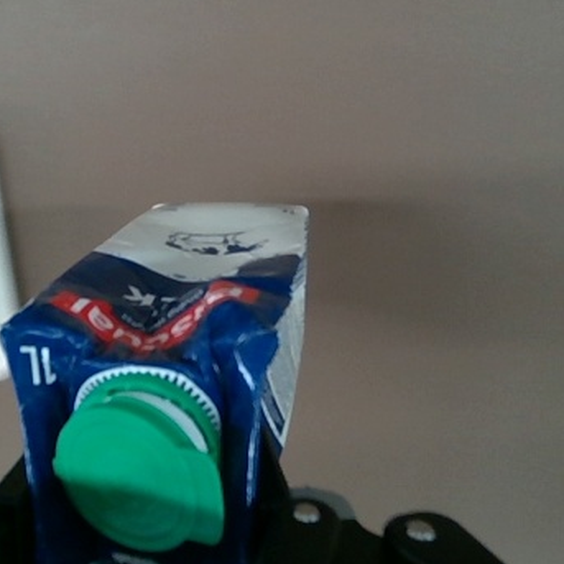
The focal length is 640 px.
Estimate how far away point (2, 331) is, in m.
0.128
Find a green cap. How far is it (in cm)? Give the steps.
Position in the image: (137, 454)
Endpoints: (131, 367), (142, 549)
Span in pixels = √((142 − 131)² + (549 − 367)²) = 182 px
Physical span ≈ 3.4 cm
Depth = focal length × physical span ÷ span in pixels = 640 × 3.4 ÷ 182 = 12.0 cm
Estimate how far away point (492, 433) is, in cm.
51.9
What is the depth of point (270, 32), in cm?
44.8
